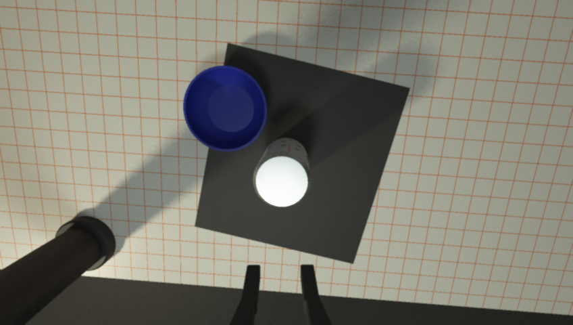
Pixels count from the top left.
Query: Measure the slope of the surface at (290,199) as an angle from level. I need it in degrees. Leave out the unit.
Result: 0
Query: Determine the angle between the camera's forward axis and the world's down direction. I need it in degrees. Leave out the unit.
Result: 13
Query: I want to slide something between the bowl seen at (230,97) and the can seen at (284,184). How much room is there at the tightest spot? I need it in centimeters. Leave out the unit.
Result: 2.1
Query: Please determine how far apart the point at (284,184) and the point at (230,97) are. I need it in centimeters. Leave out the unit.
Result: 16.9
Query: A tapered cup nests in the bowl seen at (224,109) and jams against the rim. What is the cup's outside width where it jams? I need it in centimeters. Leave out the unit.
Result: 10.6
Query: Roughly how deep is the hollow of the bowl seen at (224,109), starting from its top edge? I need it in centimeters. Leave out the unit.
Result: 3.5
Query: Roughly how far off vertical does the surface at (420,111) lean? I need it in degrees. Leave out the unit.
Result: 90
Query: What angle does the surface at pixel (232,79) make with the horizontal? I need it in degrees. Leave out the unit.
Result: 46
